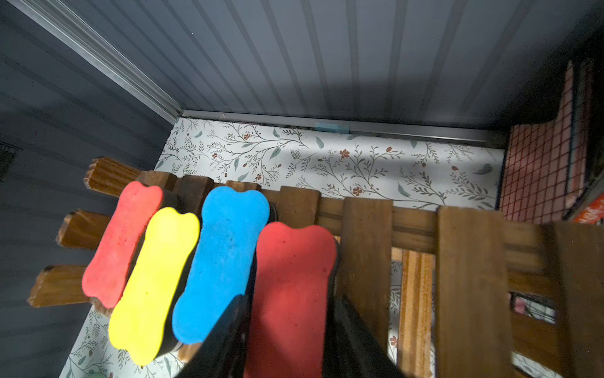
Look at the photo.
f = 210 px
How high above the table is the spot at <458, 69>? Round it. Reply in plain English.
It's 0.11 metres up.
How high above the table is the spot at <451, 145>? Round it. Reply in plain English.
Its height is 0.00 metres.
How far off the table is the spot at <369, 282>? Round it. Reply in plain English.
It's 0.27 metres up.
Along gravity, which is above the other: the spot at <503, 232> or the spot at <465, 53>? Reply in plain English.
The spot at <503, 232> is higher.
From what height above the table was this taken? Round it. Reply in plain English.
The camera is at 0.39 metres.
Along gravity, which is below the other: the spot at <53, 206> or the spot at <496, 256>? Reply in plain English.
It's the spot at <53, 206>.
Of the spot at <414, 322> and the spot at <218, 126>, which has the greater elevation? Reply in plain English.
The spot at <414, 322> is higher.
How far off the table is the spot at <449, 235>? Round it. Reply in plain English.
Its height is 0.27 metres.
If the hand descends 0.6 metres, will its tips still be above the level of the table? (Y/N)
N
